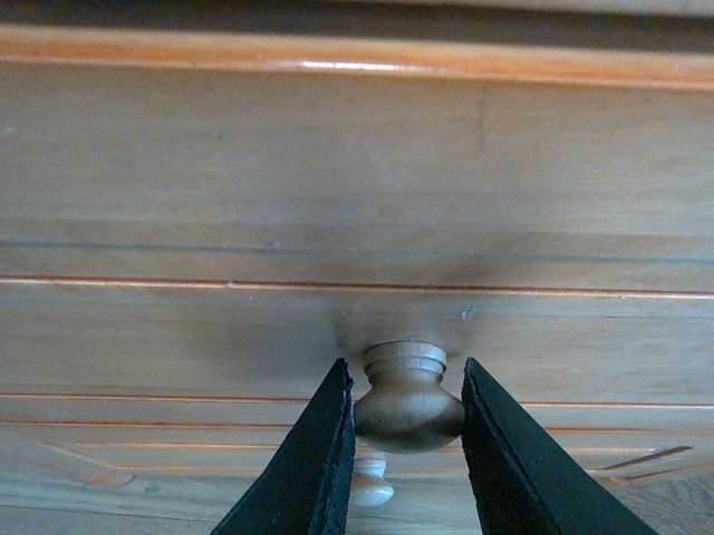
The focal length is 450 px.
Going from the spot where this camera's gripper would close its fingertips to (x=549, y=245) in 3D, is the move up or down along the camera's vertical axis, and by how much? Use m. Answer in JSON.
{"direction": "up", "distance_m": 0.026}

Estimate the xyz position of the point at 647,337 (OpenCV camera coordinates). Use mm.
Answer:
(57, 13, 87)

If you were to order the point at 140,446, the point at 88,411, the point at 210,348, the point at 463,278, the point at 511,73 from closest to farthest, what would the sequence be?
the point at 511,73, the point at 463,278, the point at 210,348, the point at 88,411, the point at 140,446

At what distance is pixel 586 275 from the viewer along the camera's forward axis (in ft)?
0.226

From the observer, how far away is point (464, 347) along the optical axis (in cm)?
9.4

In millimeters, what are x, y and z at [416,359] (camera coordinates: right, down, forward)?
(12, 18, 90)

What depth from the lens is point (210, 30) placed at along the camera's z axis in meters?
0.043

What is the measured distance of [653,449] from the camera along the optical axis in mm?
186

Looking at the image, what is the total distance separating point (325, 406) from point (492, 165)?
0.049 metres

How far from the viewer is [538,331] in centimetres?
8.6

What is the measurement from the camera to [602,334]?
0.087 metres

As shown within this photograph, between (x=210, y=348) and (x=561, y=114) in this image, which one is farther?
(x=210, y=348)

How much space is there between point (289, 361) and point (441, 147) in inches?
2.55

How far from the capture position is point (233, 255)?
65 millimetres

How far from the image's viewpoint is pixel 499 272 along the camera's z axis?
0.068 metres

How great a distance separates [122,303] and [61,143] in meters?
0.031

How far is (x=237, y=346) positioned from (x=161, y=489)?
0.342m

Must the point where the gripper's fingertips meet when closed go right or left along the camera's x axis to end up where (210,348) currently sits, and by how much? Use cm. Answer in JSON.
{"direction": "left", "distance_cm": 3.8}

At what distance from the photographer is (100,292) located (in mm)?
72

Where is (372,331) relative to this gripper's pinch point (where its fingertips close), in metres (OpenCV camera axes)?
(-0.005, -0.011, -0.013)

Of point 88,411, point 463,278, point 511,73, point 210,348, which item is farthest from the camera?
point 88,411

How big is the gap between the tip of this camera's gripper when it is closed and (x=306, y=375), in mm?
22

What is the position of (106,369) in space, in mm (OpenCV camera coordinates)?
(-58, 22, 102)

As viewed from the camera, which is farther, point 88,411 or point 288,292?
point 88,411

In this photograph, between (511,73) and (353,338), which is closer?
(511,73)
